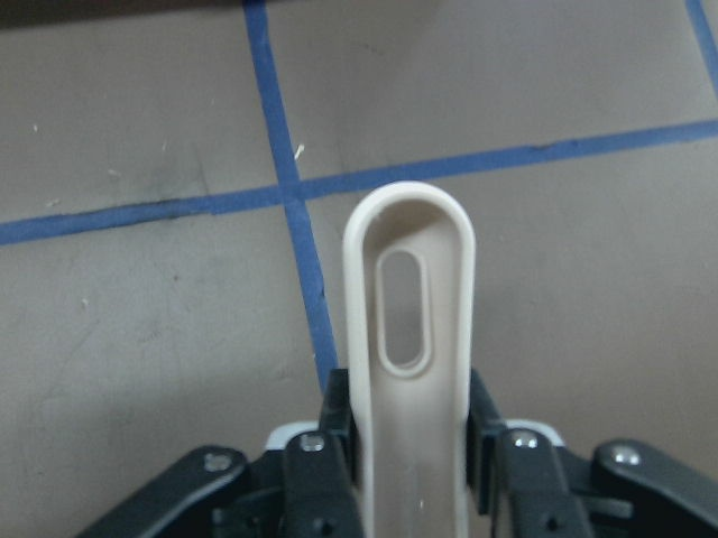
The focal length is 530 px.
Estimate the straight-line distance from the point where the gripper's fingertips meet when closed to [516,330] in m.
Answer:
0.106

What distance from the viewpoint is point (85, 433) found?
217 millimetres

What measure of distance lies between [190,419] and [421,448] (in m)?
0.117

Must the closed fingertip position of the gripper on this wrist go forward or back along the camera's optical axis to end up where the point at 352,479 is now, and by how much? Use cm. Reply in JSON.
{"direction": "back", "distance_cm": 2.6}

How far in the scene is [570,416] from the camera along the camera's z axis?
0.242 meters

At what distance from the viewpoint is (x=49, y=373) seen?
0.219 m

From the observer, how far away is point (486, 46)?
0.889 feet

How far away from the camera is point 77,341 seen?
223mm

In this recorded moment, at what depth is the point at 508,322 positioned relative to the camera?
9.72 inches

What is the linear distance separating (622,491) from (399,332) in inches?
5.74

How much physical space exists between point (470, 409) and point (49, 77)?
239 millimetres

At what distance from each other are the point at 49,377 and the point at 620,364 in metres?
0.256

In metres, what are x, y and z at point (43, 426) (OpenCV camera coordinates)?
(-0.134, 0.066, 0.216)

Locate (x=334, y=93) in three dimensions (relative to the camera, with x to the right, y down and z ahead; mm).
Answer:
(-16, -85, 256)

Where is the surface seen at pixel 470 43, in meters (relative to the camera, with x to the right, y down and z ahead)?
(0.053, -0.116, 0.270)

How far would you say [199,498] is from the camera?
0.092m

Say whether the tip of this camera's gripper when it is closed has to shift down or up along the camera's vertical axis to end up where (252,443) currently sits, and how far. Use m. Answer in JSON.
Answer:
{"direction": "down", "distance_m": 0.037}

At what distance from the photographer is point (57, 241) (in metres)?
0.229

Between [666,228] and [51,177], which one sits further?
[666,228]

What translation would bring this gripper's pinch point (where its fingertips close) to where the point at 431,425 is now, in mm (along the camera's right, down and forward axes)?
(7, 6, -10)

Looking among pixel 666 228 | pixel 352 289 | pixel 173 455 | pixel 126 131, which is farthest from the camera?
pixel 666 228

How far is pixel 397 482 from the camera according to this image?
6.08 inches

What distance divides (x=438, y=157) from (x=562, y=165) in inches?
2.53

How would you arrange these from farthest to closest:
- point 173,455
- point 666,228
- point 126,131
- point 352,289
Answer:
1. point 666,228
2. point 126,131
3. point 173,455
4. point 352,289

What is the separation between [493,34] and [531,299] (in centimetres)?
14.0

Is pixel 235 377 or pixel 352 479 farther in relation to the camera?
pixel 235 377
